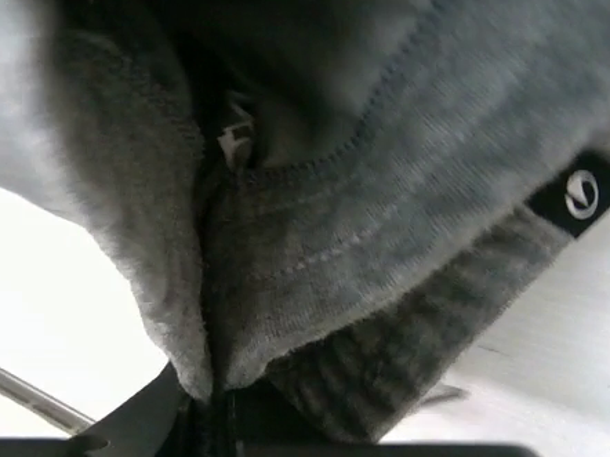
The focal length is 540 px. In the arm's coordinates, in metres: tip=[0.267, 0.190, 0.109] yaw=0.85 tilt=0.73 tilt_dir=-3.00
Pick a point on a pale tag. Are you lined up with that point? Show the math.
Pale tag: pixel (236, 145)
Where the gripper would land if lowered vertically: (361, 237)
Offset right in the image ~ -0.022 m
Offset up in the image ~ 0.043 m
Image right, in the arm's axes = (cos(yaw), sin(yaw)) = (cos(0.85), sin(0.85)) = (0.660, 0.751)
Image up, in the arm's axes = (-sin(yaw), cos(yaw)) = (-0.751, 0.660)
Move = offset right * image right + offset up * image up = -0.022 * (0.660, 0.751) + 0.043 * (-0.751, 0.660) = (-0.047, 0.012) m
New position = tip + move = (0.267, 0.190) + (-0.047, 0.012) = (0.220, 0.202) m
Distance to move = sqrt((-0.047)**2 + 0.012**2) = 0.049 m
Lined up (within 0.02 m)? 0.049 >= 0.02, so no
